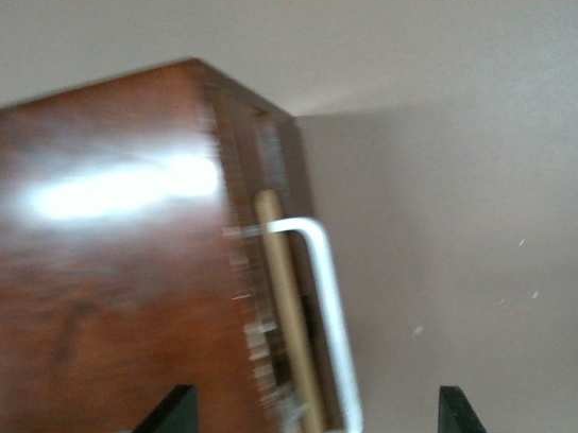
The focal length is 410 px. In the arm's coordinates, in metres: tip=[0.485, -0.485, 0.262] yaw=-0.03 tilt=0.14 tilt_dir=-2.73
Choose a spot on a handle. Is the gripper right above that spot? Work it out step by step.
Handle: at (332, 332)
Where the gripper would land: (365, 273)
Offset right in the picture ≈ -0.014 m
Offset up in the picture ≈ -0.014 m
Picture right, in the arm's axes = (cos(yaw), sin(yaw)) = (cos(-0.03), sin(-0.03)) = (1.000, -0.030)
Picture up, in the arm's axes = (-sin(yaw), cos(yaw)) = (0.030, 1.000)
Move = offset right × picture right + offset up × picture up = -0.014 × (1.000, -0.030) + (-0.014) × (0.030, 1.000) = (-0.014, -0.014) m
Target = tip + move = (0.485, -0.485) + (-0.014, -0.014) = (0.471, -0.499) m
Length of the move = √((-0.014)² + (-0.014)²) = 0.01980 m
Lined up (within 0.02 m)? 0.01980 < 0.02, so yes
